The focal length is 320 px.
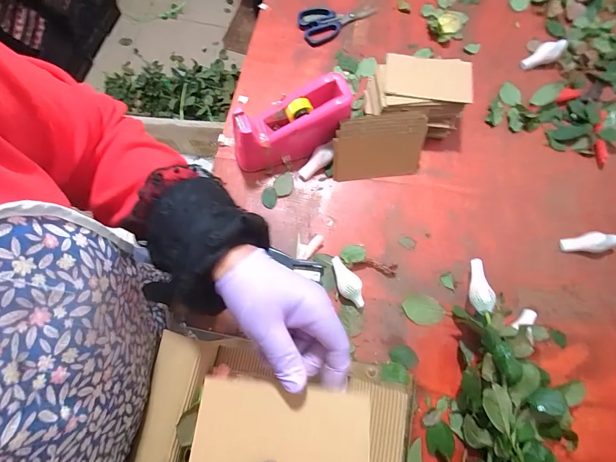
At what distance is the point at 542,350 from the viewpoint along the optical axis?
494mm

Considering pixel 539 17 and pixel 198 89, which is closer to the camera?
pixel 539 17

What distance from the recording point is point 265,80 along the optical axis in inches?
24.85

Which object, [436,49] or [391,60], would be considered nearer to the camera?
[391,60]

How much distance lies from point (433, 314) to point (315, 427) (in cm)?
31.9

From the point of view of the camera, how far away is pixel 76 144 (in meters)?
0.264

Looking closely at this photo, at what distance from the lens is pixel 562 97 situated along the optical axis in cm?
59.8

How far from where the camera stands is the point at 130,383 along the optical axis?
29.5 centimetres

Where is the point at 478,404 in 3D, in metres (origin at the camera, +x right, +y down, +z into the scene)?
(0.235, 0.239, 0.447)

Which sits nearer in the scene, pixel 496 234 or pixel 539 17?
pixel 496 234

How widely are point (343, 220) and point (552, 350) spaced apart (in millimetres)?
373

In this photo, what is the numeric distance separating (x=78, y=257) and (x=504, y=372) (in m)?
0.474

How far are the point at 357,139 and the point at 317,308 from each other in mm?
342

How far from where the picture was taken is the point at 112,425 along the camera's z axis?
273 millimetres

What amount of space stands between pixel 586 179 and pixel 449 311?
35.1cm

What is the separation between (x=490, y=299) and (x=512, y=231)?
14.8cm

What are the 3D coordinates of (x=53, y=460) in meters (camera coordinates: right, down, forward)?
(-0.167, 0.151, 0.213)

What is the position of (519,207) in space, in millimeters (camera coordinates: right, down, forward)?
(364, -41, 559)

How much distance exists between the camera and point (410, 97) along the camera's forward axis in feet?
1.677

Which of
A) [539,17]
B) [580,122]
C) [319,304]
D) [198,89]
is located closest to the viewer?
[319,304]

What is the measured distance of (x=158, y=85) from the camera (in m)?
1.391

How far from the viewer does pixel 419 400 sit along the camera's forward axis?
18.59 inches

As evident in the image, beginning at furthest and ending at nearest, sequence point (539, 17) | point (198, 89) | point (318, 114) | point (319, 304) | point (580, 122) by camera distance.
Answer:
point (198, 89) > point (539, 17) > point (580, 122) > point (318, 114) > point (319, 304)
